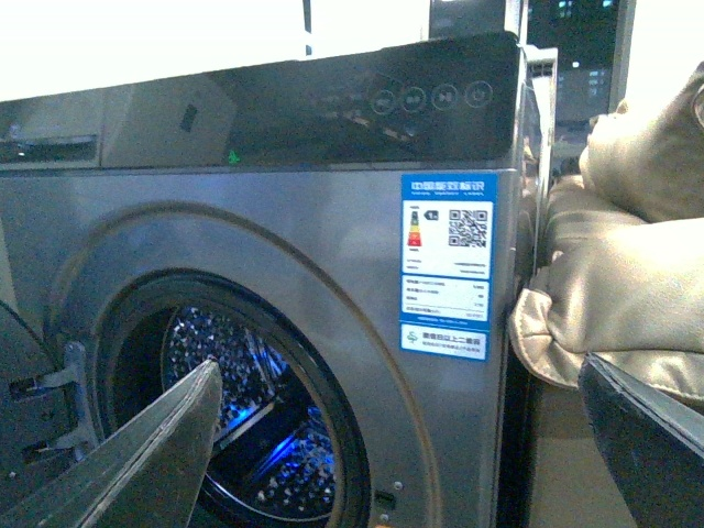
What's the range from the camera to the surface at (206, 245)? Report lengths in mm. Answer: 388 mm.
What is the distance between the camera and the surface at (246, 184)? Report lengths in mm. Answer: I'd estimate 353 mm.
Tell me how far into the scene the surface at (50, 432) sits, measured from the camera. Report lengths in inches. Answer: Depth: 21.4 in.
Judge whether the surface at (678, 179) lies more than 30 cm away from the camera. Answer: yes
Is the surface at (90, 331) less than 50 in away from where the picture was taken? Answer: yes
